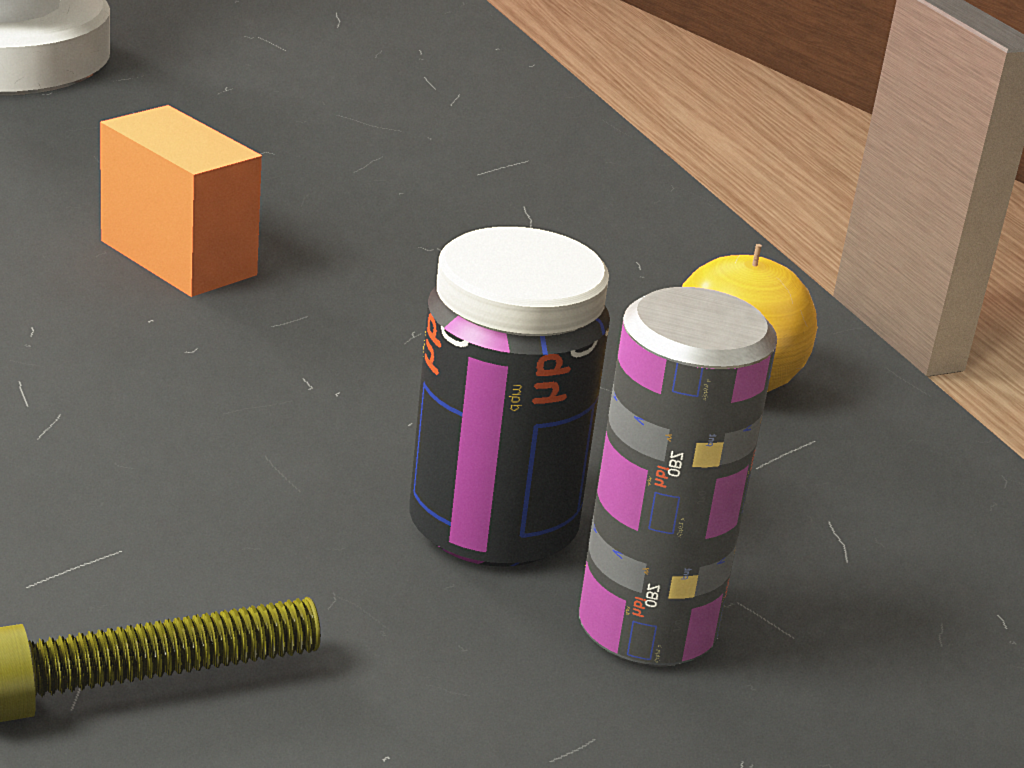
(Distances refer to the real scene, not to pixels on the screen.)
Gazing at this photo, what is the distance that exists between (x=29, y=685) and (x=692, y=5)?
3701 mm

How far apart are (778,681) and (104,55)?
0.638m

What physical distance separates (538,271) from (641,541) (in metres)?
0.108

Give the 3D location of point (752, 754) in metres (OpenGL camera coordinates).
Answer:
(0.084, -0.129, -0.642)

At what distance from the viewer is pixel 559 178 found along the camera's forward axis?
3.460 feet

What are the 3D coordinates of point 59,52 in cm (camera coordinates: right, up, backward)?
(-26.4, 19.3, -107.6)

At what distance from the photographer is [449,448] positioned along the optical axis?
0.697m

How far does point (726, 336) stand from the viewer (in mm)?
620

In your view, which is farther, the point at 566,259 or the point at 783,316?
the point at 783,316

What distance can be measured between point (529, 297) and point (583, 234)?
335 millimetres

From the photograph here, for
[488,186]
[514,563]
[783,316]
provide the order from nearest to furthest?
[514,563] < [783,316] < [488,186]

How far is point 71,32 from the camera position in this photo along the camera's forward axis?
1.081m

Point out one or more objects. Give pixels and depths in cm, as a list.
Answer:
- block (180,199): 86.8 cm
- jar (508,394): 67.6 cm

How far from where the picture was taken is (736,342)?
24.31 inches

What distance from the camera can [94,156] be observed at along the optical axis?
1014mm

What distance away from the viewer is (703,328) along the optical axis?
2.046ft

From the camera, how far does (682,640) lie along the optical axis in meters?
0.669

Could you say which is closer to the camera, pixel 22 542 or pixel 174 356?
pixel 22 542
